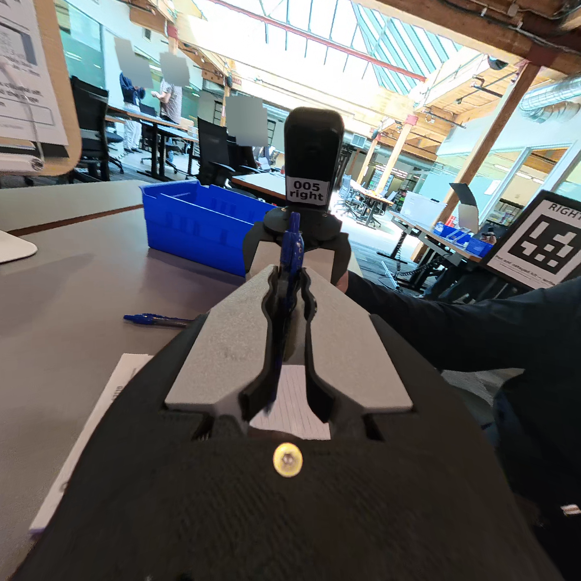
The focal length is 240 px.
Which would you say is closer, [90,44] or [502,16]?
[502,16]

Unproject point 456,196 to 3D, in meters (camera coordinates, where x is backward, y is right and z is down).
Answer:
(-3.829, 2.602, -1.481)

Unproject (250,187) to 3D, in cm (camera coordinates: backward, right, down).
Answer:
(-175.0, -28.6, -73.8)

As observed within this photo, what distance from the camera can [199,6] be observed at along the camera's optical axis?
478.6 cm

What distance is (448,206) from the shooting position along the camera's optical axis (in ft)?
12.811

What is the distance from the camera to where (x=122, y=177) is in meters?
3.551

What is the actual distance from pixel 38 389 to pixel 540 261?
1.252 metres

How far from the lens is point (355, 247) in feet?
13.312

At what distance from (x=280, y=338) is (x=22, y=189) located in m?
0.664

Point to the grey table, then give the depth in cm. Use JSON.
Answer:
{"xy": [63, 314], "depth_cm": 25.6}

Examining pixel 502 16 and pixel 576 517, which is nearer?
pixel 576 517

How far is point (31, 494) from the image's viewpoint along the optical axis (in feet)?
0.464

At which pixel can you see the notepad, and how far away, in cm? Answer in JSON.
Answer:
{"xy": [292, 405], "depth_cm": 24.4}

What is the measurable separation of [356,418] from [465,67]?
640.3cm

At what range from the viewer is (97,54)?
4.723 m

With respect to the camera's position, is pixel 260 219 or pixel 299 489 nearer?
pixel 299 489

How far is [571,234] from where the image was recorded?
793 mm

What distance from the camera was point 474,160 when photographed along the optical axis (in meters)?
3.641

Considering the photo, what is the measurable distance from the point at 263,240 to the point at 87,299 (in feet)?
0.767
